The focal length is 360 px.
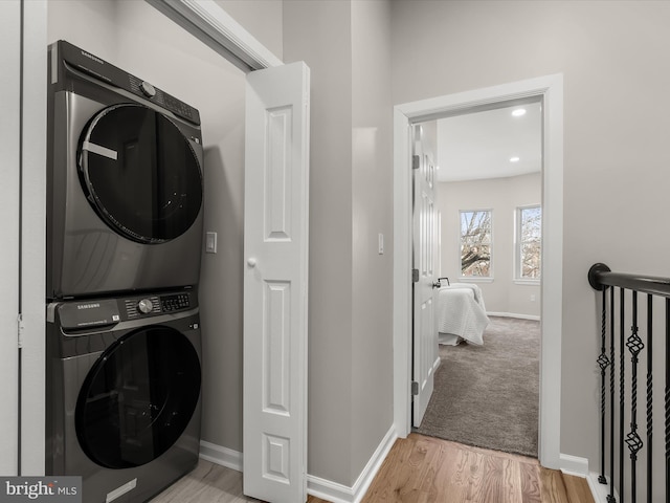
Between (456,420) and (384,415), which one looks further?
(456,420)

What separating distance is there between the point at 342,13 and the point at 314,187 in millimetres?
836

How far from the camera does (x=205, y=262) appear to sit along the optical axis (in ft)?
6.81

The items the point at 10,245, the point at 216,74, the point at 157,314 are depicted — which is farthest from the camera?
the point at 216,74

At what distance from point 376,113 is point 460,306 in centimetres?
337

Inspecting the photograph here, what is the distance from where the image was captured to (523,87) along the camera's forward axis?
1.96 m

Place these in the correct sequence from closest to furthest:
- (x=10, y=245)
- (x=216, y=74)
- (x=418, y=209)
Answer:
(x=10, y=245) → (x=216, y=74) → (x=418, y=209)

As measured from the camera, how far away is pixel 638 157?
69.2 inches

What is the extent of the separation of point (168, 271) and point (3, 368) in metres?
0.94

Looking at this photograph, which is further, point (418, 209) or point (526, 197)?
point (526, 197)

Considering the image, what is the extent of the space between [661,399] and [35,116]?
2.65m

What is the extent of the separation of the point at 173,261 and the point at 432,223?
7.05 ft

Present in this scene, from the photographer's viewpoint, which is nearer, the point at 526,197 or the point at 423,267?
the point at 423,267

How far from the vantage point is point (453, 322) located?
15.3ft

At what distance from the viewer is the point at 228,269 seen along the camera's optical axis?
2004 mm

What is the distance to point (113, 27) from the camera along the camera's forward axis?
7.50ft

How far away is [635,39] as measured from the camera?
1.76 meters

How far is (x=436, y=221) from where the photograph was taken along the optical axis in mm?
3379

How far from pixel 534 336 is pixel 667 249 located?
13.0 ft

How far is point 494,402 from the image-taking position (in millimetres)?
2783

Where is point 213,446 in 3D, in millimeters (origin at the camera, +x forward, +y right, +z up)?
(2012, -691, -1106)

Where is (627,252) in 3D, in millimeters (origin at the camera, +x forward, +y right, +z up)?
(1778, 1465, -3)

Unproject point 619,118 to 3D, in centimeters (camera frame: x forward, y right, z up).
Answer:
(179, 143, 67)
